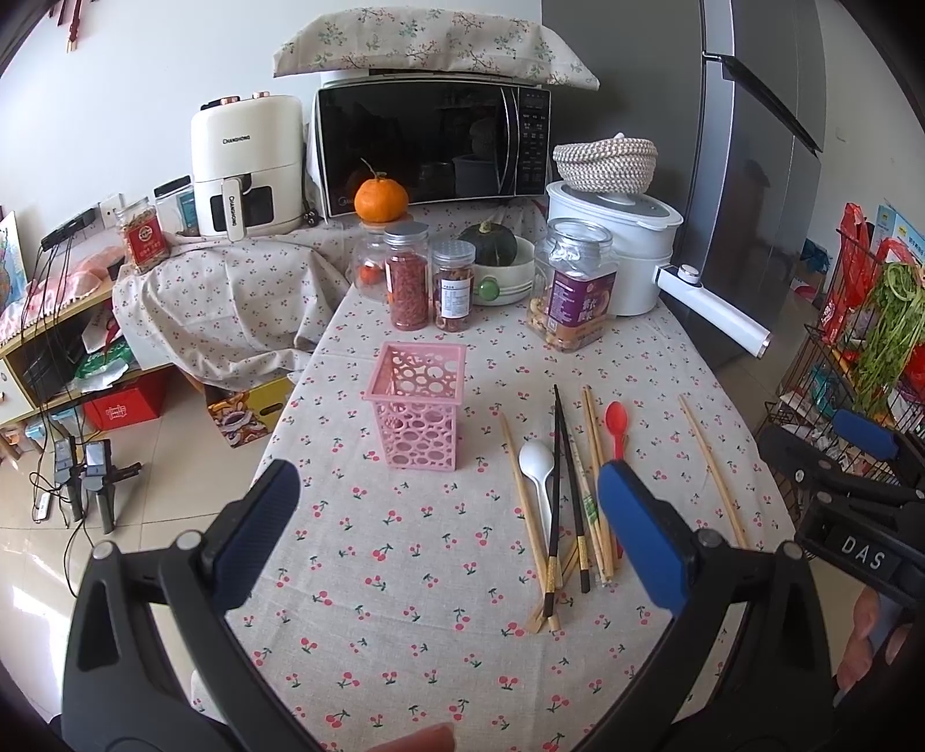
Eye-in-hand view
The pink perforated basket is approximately 6.8 cm in width.
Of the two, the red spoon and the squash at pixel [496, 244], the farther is the squash.
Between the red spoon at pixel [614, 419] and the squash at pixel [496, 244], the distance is 31.1 cm.
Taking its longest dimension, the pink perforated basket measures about 11.9 cm.
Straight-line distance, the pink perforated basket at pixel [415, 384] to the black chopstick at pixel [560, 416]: 16.3 cm.
